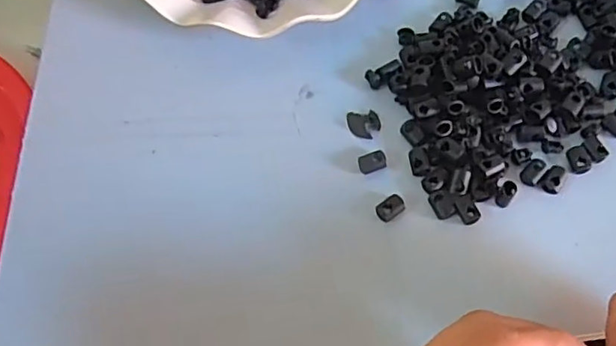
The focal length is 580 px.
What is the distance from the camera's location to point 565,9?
35.6cm

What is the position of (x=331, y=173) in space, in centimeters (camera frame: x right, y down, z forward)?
(1.4, 0.0, 32.7)

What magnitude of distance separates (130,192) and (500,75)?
0.217m

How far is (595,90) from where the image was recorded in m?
0.329

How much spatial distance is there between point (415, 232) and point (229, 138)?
0.119 meters

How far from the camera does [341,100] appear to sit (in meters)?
0.346

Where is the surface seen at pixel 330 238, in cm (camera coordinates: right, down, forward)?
(1.3, 3.6, 31.3)

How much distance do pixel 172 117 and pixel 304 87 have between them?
0.078m

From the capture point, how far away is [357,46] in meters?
0.359

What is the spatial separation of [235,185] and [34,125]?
119mm

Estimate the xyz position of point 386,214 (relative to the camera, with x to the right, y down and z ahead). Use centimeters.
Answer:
(4.3, 2.3, 31.1)

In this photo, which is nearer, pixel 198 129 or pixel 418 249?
pixel 418 249

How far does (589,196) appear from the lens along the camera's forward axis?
308 mm

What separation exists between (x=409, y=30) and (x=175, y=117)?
14.9 centimetres

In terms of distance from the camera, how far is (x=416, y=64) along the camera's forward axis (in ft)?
1.118

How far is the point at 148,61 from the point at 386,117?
5.69 inches

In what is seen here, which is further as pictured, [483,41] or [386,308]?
[483,41]

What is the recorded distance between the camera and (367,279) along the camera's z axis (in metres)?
0.304

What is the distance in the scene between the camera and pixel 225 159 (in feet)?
1.096

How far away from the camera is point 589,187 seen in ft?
1.017

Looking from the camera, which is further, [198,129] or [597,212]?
[198,129]
